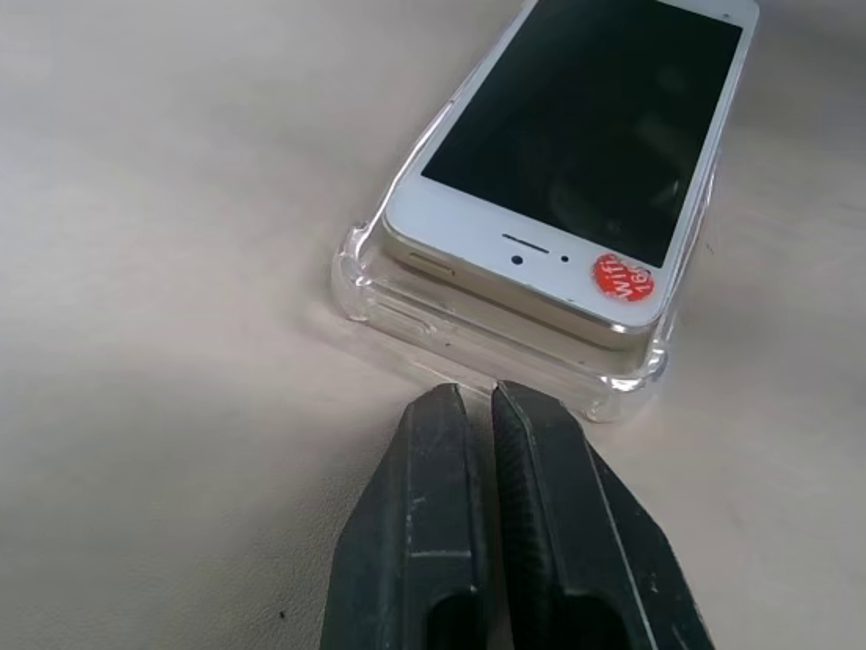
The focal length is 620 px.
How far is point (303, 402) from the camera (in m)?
0.10
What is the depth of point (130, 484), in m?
0.09
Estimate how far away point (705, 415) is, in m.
0.11
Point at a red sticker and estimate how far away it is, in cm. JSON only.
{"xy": [620, 281], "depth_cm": 10.7}
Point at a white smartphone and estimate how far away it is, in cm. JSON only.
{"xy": [551, 197], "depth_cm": 11.8}
